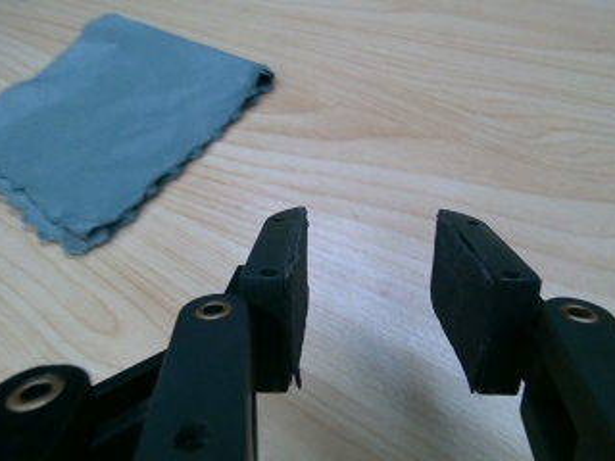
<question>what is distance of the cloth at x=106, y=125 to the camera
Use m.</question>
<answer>0.212 m</answer>
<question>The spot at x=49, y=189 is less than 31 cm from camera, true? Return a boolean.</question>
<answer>True</answer>
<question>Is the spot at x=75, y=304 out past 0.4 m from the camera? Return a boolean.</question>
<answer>False</answer>
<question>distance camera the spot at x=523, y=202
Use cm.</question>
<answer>15.1 cm</answer>
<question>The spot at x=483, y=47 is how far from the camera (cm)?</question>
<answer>21.1 cm</answer>
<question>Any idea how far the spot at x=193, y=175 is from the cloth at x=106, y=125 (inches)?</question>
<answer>2.5 in</answer>
